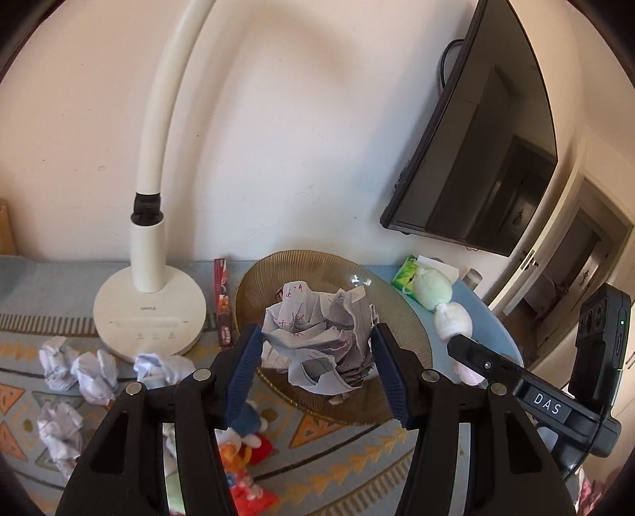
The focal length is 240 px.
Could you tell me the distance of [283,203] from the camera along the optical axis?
367 millimetres

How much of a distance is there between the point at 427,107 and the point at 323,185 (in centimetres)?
25.1

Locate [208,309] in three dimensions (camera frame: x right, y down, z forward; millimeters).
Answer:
(-142, 59, 301)

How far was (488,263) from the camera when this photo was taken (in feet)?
3.432

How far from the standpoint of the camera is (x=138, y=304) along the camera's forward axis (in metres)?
0.241

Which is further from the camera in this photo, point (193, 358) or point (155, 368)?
point (193, 358)

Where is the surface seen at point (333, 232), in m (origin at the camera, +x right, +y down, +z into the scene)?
(0.035, -0.061, 0.454)

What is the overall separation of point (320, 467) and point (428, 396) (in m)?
0.213

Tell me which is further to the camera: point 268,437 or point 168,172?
point 168,172

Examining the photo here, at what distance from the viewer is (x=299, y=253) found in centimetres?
36.1

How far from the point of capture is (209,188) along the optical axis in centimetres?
29.7

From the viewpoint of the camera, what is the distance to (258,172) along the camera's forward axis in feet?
1.032

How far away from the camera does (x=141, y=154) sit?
0.172 metres

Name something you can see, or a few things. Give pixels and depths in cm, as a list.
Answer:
- crumpled paper ball (318, 341): 11.1 cm

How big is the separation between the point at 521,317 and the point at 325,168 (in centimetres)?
405.2

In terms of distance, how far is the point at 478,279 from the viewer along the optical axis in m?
0.806

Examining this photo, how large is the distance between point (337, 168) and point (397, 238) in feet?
0.862

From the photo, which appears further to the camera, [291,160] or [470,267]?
[470,267]
